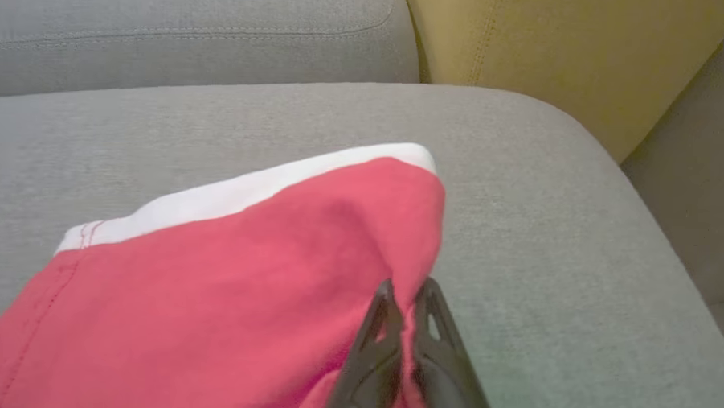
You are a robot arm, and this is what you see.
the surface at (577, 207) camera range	245 mm.
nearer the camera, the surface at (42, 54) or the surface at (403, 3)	The surface at (42, 54).
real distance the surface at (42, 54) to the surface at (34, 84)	28 mm.
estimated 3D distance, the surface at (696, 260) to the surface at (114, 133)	669 mm.
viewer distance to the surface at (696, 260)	496 mm.
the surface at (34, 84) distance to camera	399 mm.
